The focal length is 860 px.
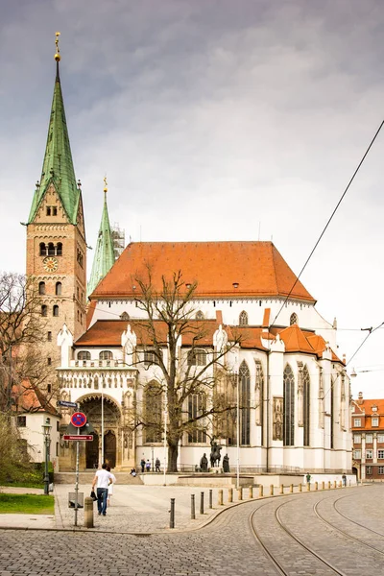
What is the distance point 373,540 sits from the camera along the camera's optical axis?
17828 mm

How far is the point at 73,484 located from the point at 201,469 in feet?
40.5

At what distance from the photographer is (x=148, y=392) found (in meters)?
60.8

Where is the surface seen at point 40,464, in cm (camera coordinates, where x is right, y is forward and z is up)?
(-925, 5250, -1078)

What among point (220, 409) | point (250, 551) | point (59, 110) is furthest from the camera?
point (59, 110)

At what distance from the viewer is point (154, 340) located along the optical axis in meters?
55.7

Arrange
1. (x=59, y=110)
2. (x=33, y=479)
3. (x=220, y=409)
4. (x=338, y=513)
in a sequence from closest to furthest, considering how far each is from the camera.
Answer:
(x=338, y=513)
(x=33, y=479)
(x=220, y=409)
(x=59, y=110)

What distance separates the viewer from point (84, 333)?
228ft

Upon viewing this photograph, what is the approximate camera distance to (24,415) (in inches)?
2290

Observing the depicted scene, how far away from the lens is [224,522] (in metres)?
22.6

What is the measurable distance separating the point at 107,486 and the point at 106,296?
50188mm

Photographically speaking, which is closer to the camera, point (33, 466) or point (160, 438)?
point (33, 466)

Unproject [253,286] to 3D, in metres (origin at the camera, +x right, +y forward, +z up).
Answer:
(5.29, 73.38, 0.12)

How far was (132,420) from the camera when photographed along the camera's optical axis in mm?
61625

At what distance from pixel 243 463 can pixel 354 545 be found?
4950 centimetres

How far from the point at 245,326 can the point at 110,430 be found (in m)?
14.9

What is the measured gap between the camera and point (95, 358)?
6719cm

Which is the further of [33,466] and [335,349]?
[335,349]

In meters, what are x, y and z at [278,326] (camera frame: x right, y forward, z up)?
(7.39, 73.00, -3.31)

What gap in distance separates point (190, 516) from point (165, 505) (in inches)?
250

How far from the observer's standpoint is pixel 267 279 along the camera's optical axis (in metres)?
73.8

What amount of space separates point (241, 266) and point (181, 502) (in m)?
44.7

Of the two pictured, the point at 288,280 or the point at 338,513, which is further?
the point at 288,280
